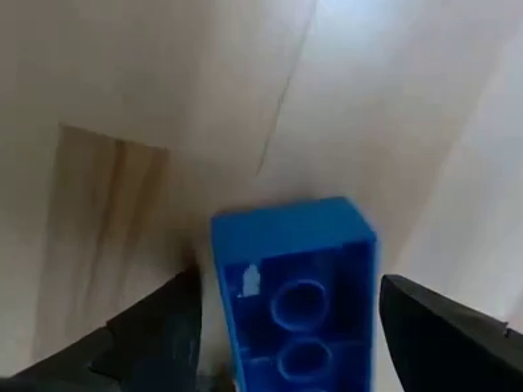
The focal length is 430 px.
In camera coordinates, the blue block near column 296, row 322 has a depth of 3.6 inches.
